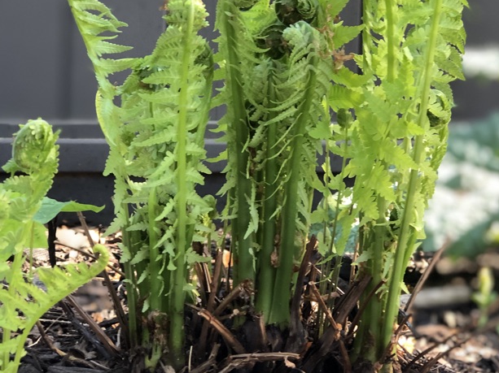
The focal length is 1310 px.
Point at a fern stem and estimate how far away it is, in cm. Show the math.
Location: (181, 206)
Endpoints: (177, 366), (189, 3)
Size in the image = sqrt((189 - 177)**2 + (366 - 3)**2) = 363 px
Actual size ~ 21.4 cm
Distance = focal length * actual size / size in the image = 1310 * 21.4 / 363 = 77.2 cm
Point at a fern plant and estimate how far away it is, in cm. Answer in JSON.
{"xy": [290, 97], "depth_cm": 77.7}
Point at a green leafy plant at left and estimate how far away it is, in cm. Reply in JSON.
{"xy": [150, 149], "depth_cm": 78.7}
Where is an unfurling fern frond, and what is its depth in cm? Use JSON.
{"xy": [410, 63], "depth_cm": 78.6}
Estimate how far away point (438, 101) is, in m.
0.82
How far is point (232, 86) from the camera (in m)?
0.79
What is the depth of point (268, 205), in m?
0.81
